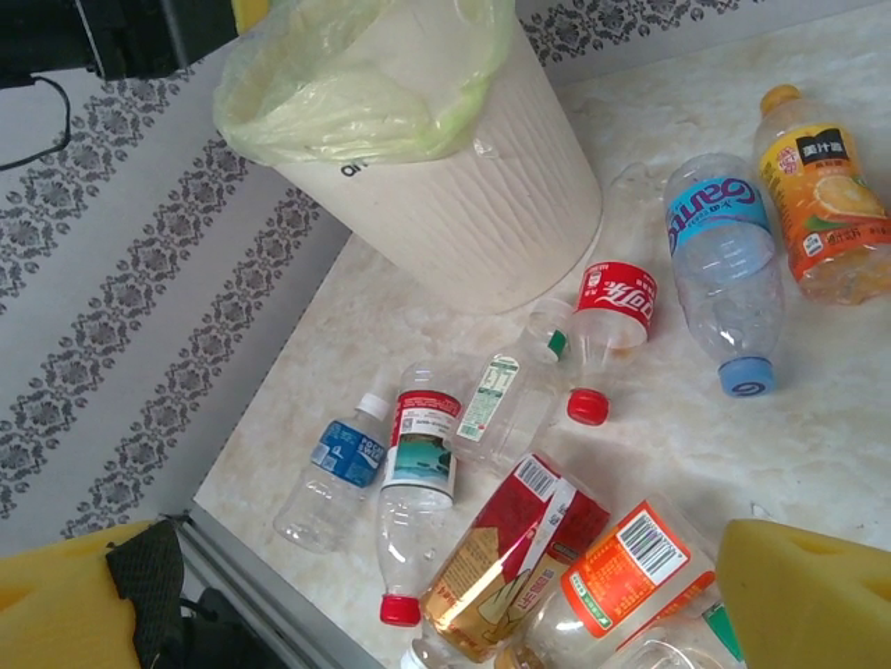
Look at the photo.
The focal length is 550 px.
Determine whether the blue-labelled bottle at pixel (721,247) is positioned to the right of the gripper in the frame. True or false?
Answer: true
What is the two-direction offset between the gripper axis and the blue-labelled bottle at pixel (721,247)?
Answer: right 197 mm, down 36 mm
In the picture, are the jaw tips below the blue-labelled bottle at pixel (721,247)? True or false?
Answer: true
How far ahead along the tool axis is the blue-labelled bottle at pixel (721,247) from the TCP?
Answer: 307 mm
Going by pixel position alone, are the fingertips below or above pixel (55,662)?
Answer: above
